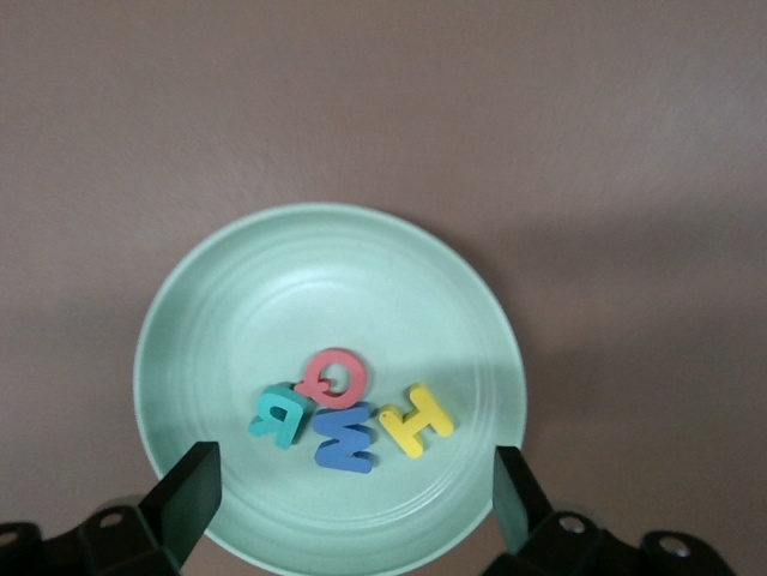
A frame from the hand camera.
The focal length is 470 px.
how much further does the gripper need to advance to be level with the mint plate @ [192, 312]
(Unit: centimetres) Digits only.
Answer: 8.8
